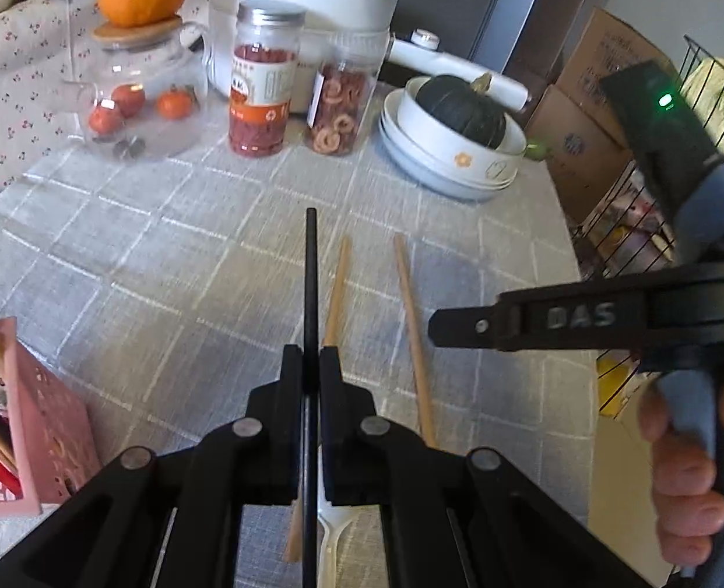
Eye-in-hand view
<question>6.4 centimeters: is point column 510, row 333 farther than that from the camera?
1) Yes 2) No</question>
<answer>1</answer>
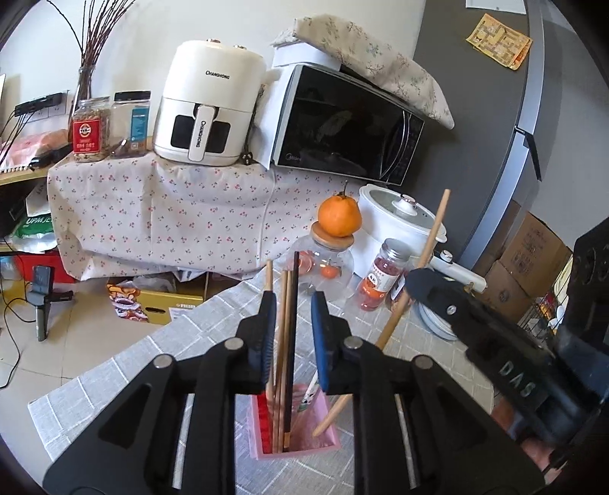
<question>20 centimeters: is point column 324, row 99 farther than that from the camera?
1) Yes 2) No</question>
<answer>1</answer>
